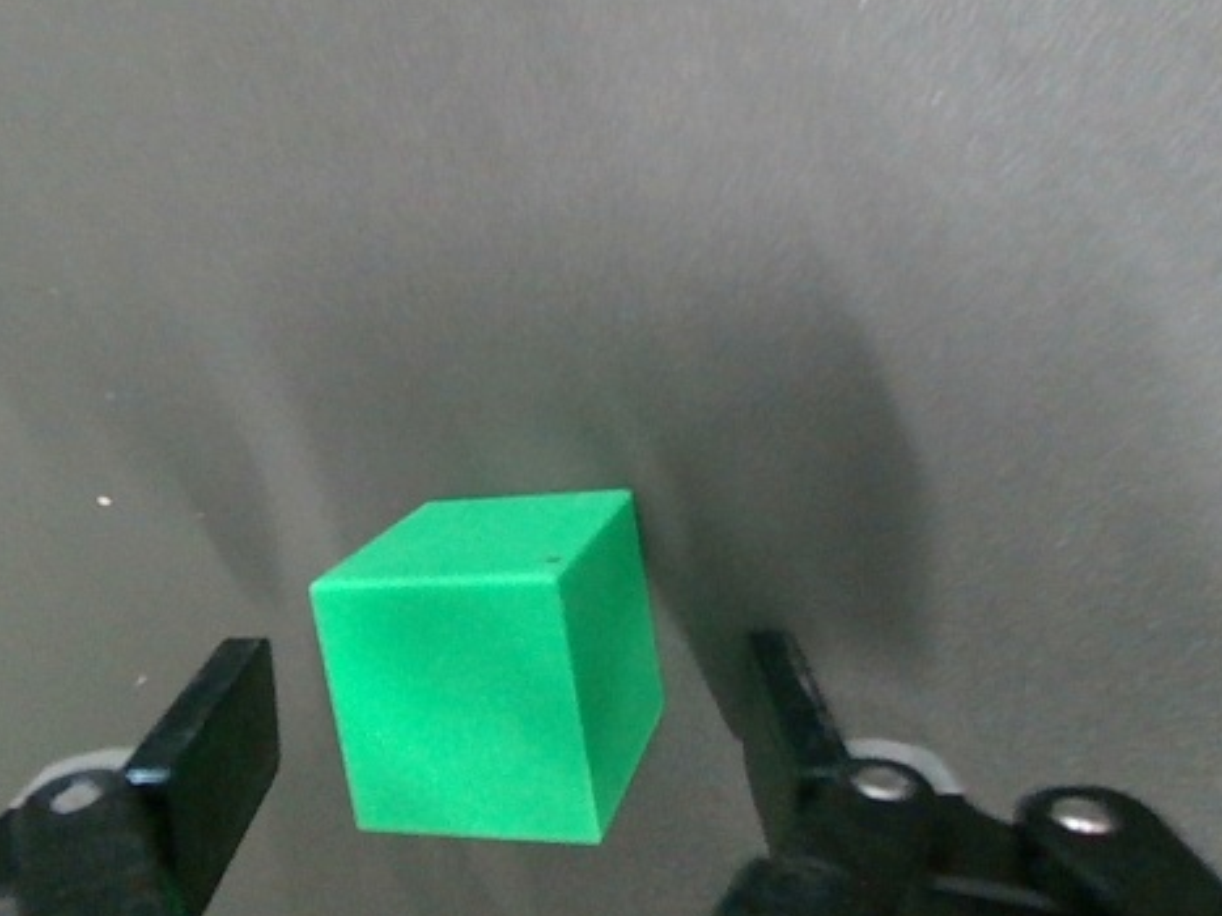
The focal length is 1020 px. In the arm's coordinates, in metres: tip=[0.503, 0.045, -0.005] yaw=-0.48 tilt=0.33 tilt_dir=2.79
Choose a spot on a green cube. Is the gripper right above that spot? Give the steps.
Green cube: pixel (488, 632)
Going straight down, the gripper lands at: (509, 719)
Error right in the picture ≈ 0.013 m (as if seen from straight overhead; perspective puts the point's pixel left of the landing spot)
Error up in the picture ≈ 0.032 m
Picture right, in the arm's axes = (cos(yaw), sin(yaw)) = (cos(-0.48), sin(-0.48)) = (0.887, -0.462)
Picture up, in the arm's axes = (-sin(yaw), cos(yaw)) = (0.462, 0.887)
Move = error right × picture right + error up × picture up = 0.013 × (0.887, -0.462) + 0.032 × (0.462, 0.887) = (0.026, 0.022) m
Goal = tip + move = (0.503, 0.045) + (0.026, 0.022) = (0.529, 0.067) m
Length of the move = √(0.026² + 0.022²) = 0.034 m
Lined up (within 0.02 m)? 0.034 ≥ 0.02, so no
